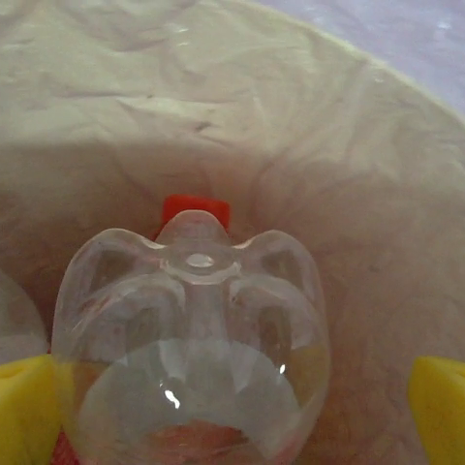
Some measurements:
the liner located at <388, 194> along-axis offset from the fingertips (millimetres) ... 51
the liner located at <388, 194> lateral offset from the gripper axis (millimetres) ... 51 right
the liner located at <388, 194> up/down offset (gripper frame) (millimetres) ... 21 up
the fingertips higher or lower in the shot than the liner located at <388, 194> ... lower
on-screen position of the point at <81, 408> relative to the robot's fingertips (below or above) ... below
